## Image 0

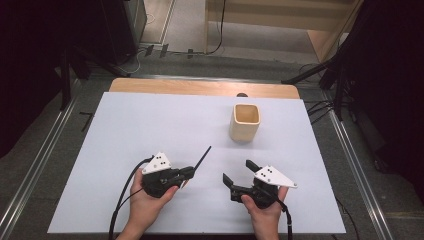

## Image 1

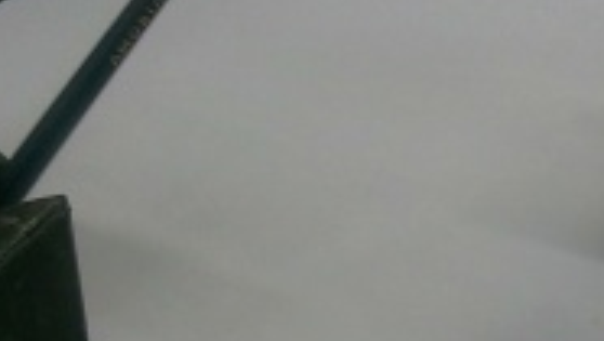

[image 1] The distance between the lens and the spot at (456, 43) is 36.6 cm.
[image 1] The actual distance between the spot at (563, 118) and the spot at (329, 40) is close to 14.6 cm.
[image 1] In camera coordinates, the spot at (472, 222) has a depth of 25.3 cm.
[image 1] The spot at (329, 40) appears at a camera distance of 39.6 cm.
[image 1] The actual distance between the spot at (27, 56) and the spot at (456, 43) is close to 26.6 cm.
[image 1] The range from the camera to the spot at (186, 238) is 27.9 cm.
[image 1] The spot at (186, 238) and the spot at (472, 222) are 11.1 cm apart.
